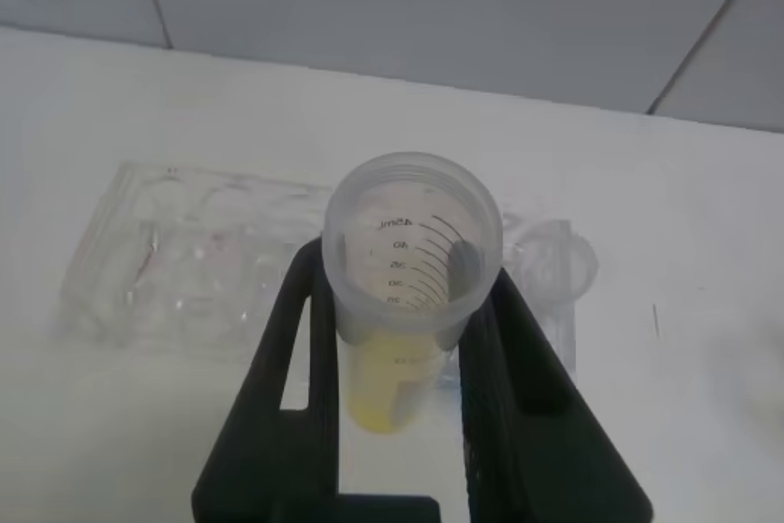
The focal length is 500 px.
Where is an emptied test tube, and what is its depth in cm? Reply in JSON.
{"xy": [412, 227], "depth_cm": 11.7}
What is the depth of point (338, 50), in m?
0.391
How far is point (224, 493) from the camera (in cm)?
6.7
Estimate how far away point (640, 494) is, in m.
0.066
